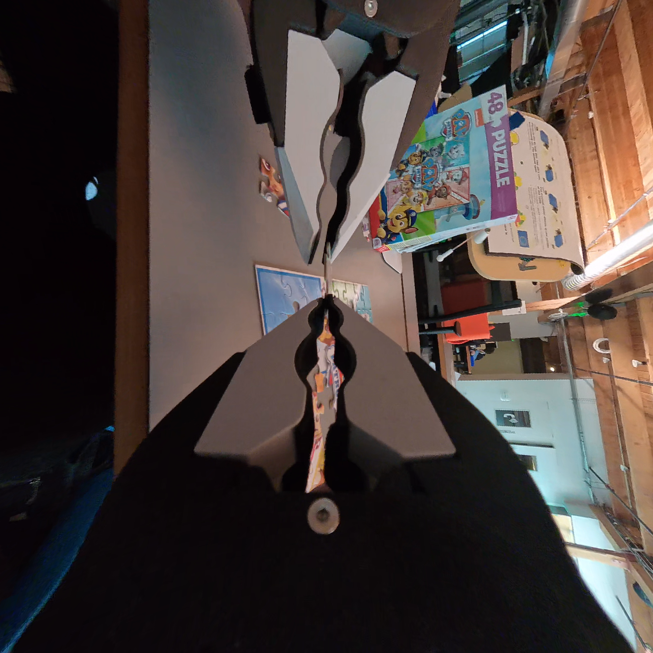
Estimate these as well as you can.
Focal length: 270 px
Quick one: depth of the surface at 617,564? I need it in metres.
4.614 m
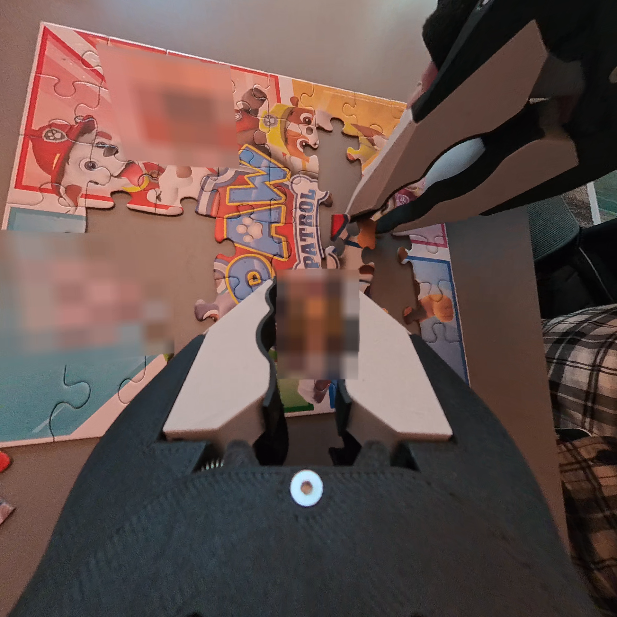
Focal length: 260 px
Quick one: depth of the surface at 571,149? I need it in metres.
0.109 m
